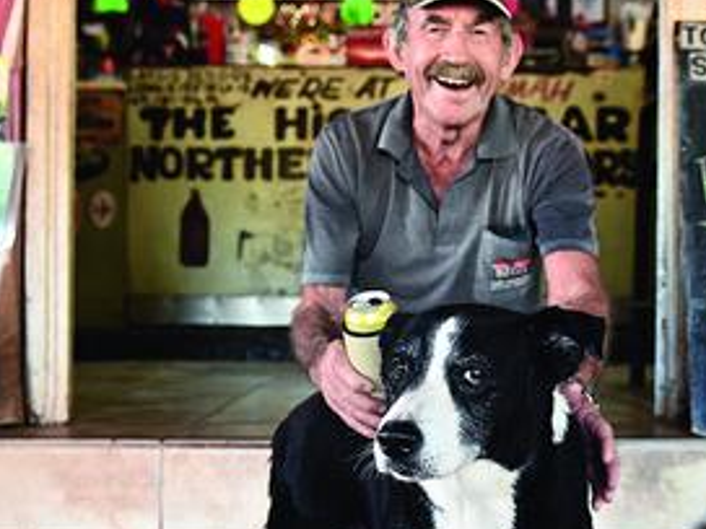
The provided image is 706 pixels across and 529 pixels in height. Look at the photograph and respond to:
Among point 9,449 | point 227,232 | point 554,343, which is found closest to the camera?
point 554,343

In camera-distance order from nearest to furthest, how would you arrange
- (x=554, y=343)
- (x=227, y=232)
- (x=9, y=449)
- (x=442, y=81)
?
(x=554, y=343)
(x=442, y=81)
(x=9, y=449)
(x=227, y=232)

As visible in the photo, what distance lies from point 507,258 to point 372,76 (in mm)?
3619

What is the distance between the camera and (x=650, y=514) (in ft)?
9.15

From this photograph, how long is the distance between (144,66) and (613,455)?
4485 mm

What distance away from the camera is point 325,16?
20.9 ft

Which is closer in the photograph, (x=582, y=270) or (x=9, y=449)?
(x=582, y=270)

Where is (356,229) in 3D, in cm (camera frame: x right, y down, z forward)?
(1, -7, 231)

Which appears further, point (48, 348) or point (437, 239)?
point (48, 348)

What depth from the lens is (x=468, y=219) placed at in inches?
90.2

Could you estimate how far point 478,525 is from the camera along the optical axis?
1785 mm

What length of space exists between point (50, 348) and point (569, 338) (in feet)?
6.49

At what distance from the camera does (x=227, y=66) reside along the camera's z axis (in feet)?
19.6

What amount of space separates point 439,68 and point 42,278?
1622 mm

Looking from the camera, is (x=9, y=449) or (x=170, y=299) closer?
(x=9, y=449)

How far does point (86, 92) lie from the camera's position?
582 centimetres

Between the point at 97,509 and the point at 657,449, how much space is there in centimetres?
142

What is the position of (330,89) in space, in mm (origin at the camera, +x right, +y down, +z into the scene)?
(-108, -876, 5750)

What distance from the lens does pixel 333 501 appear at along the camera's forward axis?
211 centimetres

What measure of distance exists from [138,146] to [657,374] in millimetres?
3283

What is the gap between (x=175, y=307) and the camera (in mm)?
5726

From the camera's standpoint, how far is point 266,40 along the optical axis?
634 centimetres

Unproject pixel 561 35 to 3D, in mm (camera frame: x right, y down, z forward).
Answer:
(1212, -1326, 6609)
